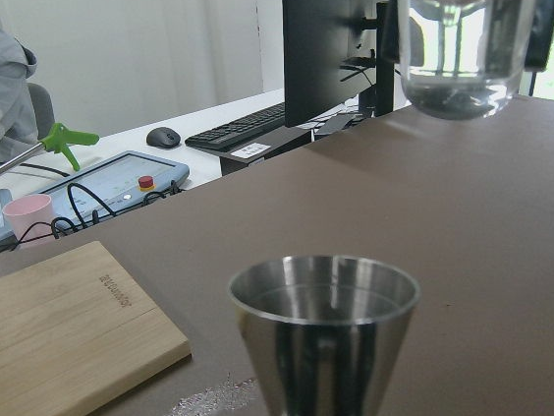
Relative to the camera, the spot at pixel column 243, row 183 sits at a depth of 756 millimeters.
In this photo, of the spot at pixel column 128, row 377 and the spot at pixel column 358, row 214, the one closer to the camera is the spot at pixel column 128, row 377.
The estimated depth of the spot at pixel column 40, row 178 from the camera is 1073 millimeters.
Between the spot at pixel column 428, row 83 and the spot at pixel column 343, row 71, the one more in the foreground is the spot at pixel column 428, row 83.
